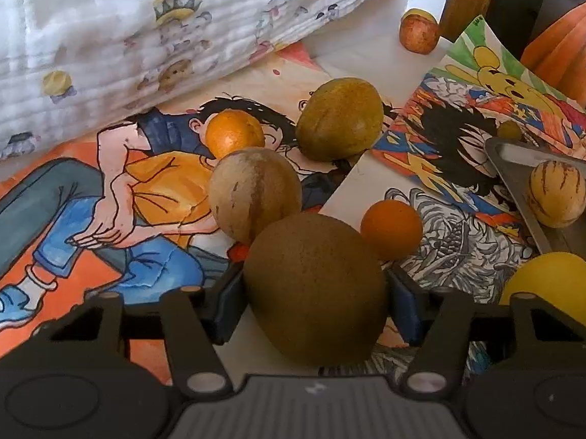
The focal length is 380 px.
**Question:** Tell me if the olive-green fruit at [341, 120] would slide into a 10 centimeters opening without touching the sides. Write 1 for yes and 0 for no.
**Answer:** 1

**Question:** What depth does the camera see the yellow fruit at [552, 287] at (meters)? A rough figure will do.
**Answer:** 0.14 meters.

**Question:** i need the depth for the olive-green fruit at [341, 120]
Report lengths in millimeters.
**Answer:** 242 millimeters.

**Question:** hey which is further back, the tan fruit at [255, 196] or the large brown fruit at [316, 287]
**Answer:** The tan fruit.

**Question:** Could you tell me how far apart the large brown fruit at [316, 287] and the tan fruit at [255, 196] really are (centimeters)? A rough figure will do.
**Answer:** 6 centimeters.

